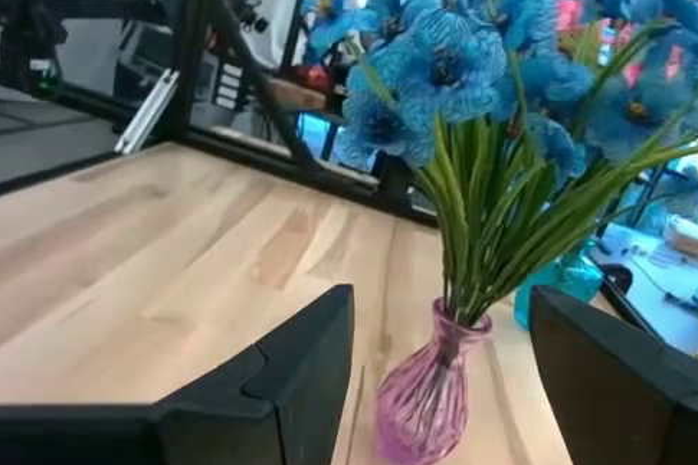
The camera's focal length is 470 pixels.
I need to know whether the teal vase near (573, 274) is less than 0.2 m from the hand's fingertips. True or false? False
vertical offset of the purple vase near (422, 412) from the tool axis in the end effector's frame? Answer in a sentence. The purple vase near (422, 412) is 0.144 m down.
How far should you strafe to line up with the purple vase near (422, 412)? Answer in a sentence. It's 0.003 m left.
how far is the purple vase near (422, 412) in front of gripper along the direction its pointing
Answer in a sentence. It's 0.126 m.
